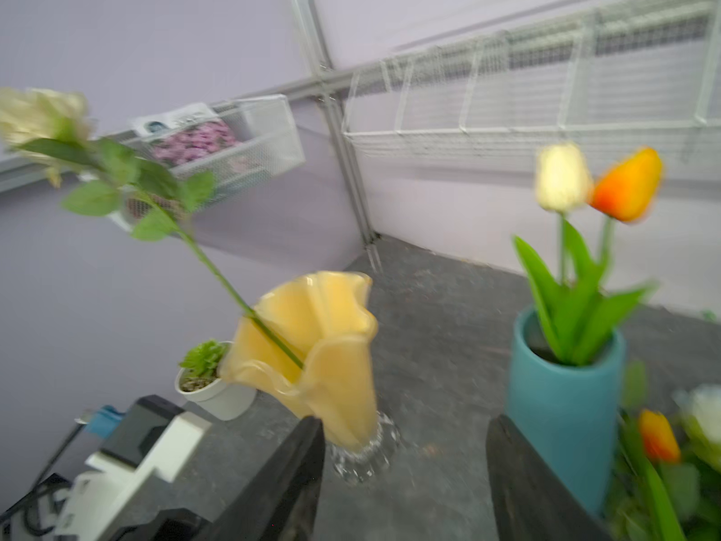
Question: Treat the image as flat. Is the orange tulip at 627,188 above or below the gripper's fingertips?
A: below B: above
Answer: B

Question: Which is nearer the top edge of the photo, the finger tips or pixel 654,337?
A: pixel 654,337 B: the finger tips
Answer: A

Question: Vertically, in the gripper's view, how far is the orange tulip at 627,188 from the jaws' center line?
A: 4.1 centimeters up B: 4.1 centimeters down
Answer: A

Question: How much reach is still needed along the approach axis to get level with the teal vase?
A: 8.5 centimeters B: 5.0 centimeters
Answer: A

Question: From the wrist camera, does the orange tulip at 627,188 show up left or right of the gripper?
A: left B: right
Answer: B

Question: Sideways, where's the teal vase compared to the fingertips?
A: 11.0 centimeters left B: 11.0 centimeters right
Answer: B

